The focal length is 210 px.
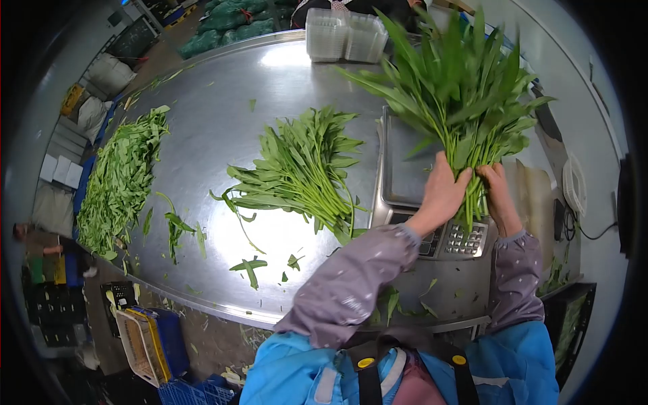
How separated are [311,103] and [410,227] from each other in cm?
52.8

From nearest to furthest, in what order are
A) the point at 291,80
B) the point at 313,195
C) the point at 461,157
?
the point at 461,157 < the point at 313,195 < the point at 291,80

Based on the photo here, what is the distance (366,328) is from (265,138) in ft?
1.894

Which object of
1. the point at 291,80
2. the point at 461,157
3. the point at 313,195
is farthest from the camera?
the point at 291,80

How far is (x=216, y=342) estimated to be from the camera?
1.190 m

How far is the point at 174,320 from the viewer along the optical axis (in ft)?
3.823

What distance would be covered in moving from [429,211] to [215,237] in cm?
53.1

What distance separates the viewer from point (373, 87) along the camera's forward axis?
0.323 metres

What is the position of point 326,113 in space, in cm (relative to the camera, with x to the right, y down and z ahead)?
(2.4, -25.9, 53.0)

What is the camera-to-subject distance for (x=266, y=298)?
19.11 inches

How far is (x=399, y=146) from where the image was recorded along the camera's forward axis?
42.1cm

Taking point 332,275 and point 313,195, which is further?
point 313,195

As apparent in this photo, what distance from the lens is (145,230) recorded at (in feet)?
1.869

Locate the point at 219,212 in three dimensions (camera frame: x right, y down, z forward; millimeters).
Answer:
(-283, 14, 550)

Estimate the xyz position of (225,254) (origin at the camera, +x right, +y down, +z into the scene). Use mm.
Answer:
(-251, 129, 518)

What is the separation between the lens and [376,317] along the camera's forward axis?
44.3cm

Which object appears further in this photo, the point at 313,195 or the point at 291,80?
the point at 291,80

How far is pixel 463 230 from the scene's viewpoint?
0.396 m

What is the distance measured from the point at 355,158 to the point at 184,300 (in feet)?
2.096

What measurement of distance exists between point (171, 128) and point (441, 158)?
0.936 metres

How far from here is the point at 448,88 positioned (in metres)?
0.194

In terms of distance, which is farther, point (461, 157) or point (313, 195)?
point (313, 195)

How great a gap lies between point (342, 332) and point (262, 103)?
682mm
